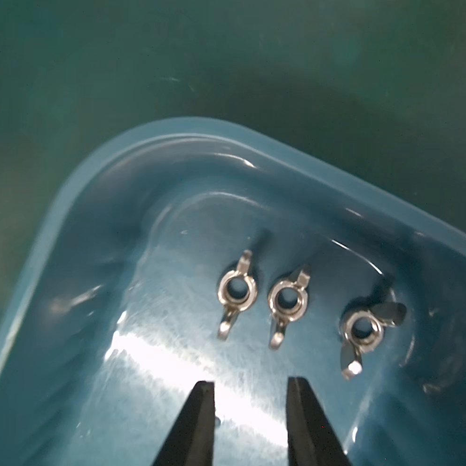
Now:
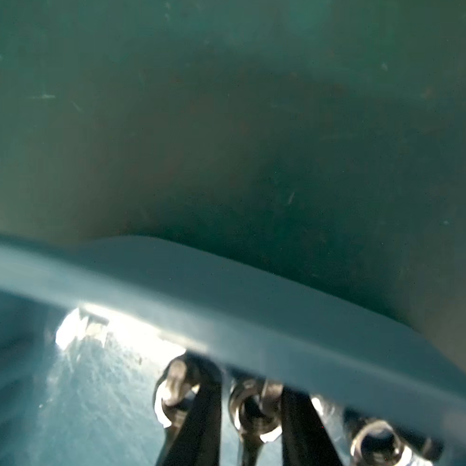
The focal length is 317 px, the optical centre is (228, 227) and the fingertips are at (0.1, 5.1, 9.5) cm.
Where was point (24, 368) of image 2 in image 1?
[130, 255]
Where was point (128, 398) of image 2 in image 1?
[194, 289]
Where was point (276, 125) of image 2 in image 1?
[317, 118]
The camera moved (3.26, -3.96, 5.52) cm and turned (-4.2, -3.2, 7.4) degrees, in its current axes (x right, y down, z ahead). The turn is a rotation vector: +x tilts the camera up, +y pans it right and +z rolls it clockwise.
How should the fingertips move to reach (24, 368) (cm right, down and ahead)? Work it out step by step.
Match in image 1: (130, 255)
Lens distortion: small
Corrected for the turn = (130, 255) rotated by (4.2, 3.2, -7.4) degrees = (152, 242)
Parallax in x = 152 − 24 = 128 px
Pixels from centre = 152 − 228 = -76 px
Depth = (focal length × move right − pixels from centre × move ahead) / parallax = (317 × 3.26 − (-76) × 5.52) / 128 = (1033.42 − (-419.52)) / 128 = 1452.94 / 128 = 11.4 cm
Right of the camera ≈ -7.4 cm
Down from the camera ≈ 4.7 cm
From the fingertips = (right, down, depth) − fingertips = (-7.4, 4.7, 11.4) − (0.1, 5.1, 9.5) = (-7.5, -0.4, 1.9) cm
Would the fingertips close on that exact spot? no
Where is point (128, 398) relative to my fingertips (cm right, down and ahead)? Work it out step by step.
Match in image 1: (194, 289)
Lens distortion: small
Corrected for the turn = (194, 289) rotated by (4.2, 3.2, -7.4) degrees = (219, 268)
Parallax in y = 268 − 398 = -130 px
Pixels from centre = 268 − 227 = 41 px
Depth = (focal length × move down − pixels from centre × move ahead) / parallax = (317 × (-3.96) − 41 × 5.52) / (-130) = (-1255.32 − 226.32) / (-130) = -1481.64 / (-130) = 11.4 cm
Right of the camera ≈ -3.7 cm
Down from the camera ≈ 5.7 cm
From the fingertips = (right, down, depth) − fingertips = (-3.7, 5.7, 11.4) − (0.1, 5.1, 9.5) = (-3.8, 0.6, 1.9) cm
Would the fingertips close on that exact spot? maybe
